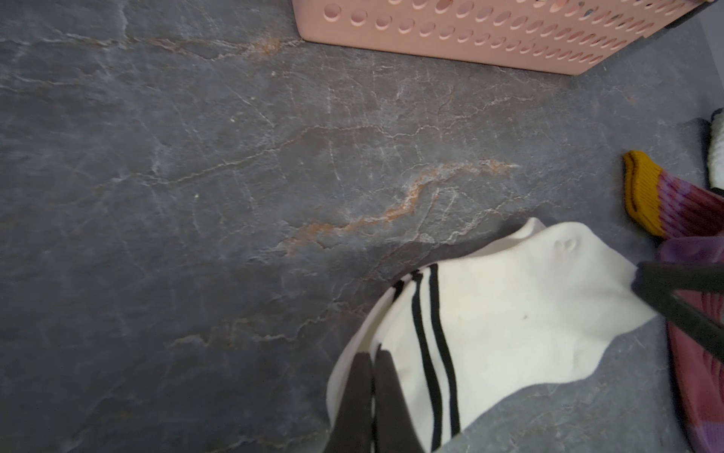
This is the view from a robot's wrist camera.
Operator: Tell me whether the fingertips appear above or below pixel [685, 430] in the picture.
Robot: above
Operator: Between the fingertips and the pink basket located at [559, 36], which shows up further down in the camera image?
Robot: the fingertips
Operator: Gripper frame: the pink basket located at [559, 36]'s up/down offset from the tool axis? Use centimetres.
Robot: 11.8 up
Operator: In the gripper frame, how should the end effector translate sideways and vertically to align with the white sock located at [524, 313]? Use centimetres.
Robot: 9.5 right, 2.6 down
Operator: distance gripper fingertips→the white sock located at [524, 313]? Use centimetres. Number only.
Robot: 11.1
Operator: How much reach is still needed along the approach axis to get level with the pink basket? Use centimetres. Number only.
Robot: 15.6
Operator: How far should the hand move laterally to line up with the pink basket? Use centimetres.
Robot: 13.9 right
